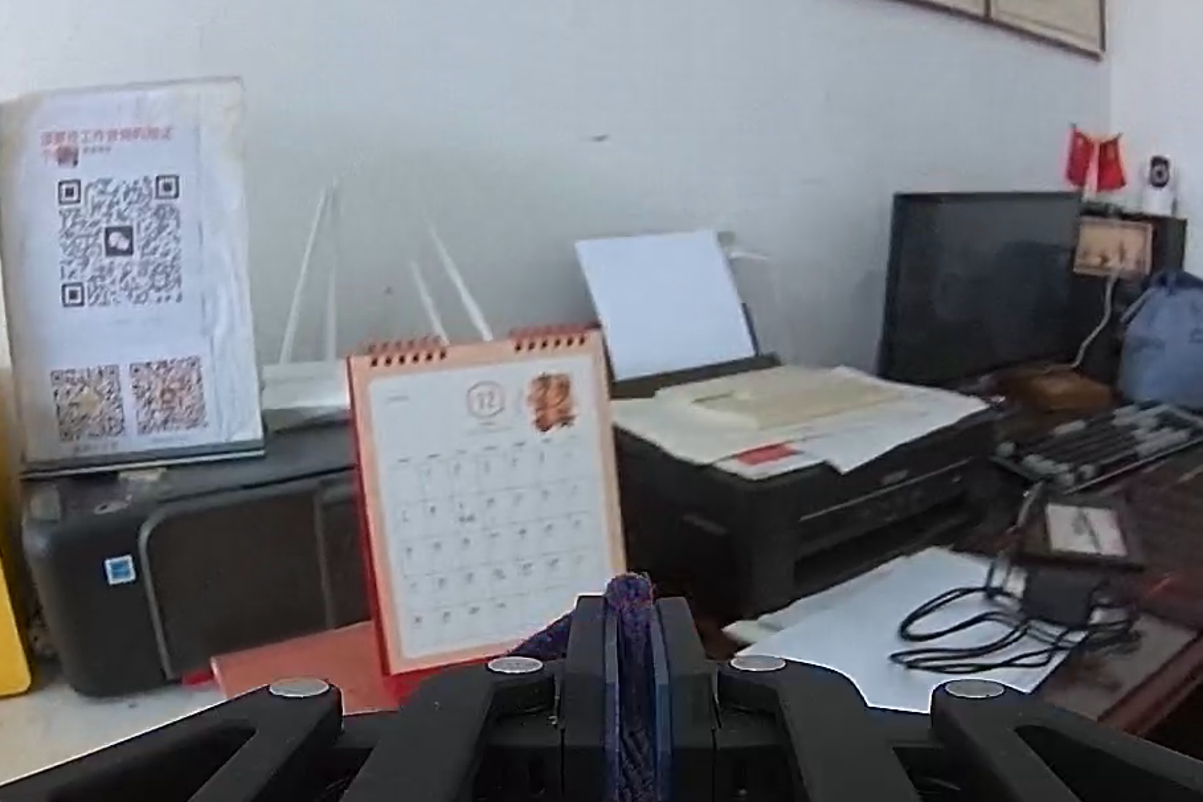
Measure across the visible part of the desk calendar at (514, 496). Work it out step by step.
Real span ≈ 17.0 cm
Opposite edges: (364, 514), (617, 485)
Span in the image = sqrt((617 - 364)^2 + (514 - 485)^2) = 255 px
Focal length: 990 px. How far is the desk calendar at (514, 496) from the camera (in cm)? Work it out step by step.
Distance = focal length * real span / span in the image = 990 * 17.0 / 255 = 66.0 cm
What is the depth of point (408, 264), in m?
1.07
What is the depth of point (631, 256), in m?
1.17
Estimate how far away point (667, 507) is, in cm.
92.3
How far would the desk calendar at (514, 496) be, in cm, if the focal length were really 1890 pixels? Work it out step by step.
Distance = focal length * real span / span in the image = 1890 * 17.0 / 255 = 126.0 cm
